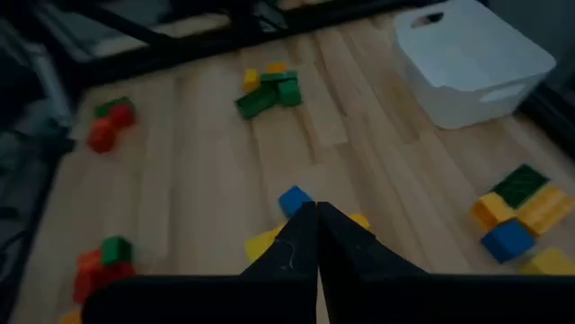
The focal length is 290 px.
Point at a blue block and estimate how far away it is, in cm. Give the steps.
Position in the image: (508, 241)
Opposite edges: (492, 254), (524, 228)
Span in pixels = √((524 - 492)² + (254 - 228)²) = 41 px
Actual span ≈ 4.1 cm
Distance = focal length × actual span / span in pixels = 290 × 4.1 / 41 = 29.0 cm
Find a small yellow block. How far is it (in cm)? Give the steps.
Position in the image: (491, 211)
Opposite edges: (479, 221), (504, 202)
Span in pixels = √((504 - 479)² + (221 - 202)²) = 31 px
Actual span ≈ 3.3 cm
Distance = focal length × actual span / span in pixels = 290 × 3.3 / 31 = 30.9 cm
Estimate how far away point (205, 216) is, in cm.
39.2
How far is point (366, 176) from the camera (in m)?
0.393
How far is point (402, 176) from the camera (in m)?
0.385
